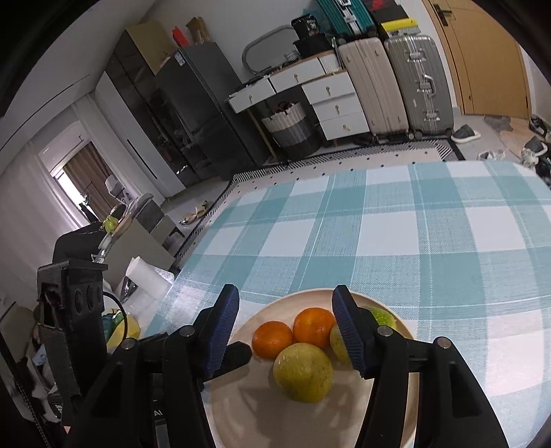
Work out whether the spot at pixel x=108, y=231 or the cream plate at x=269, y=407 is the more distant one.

the spot at pixel x=108, y=231

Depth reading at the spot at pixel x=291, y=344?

about 0.179 m

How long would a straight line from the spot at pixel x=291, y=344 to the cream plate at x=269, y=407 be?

about 0.072 m

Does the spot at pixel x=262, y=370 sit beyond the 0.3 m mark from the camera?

no

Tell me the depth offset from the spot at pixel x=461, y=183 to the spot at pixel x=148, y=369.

about -0.168 m

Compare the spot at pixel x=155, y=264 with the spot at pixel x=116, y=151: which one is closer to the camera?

the spot at pixel x=155, y=264

